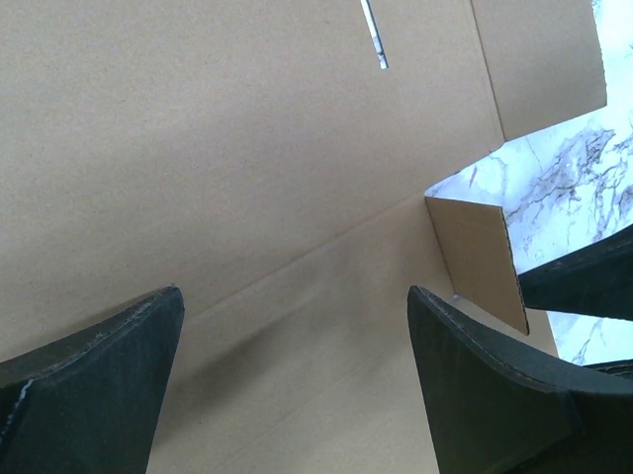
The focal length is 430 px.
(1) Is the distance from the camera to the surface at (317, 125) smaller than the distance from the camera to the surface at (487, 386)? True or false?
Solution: False
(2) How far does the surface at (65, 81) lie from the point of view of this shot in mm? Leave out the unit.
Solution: 133
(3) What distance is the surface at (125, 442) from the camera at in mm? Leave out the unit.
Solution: 102
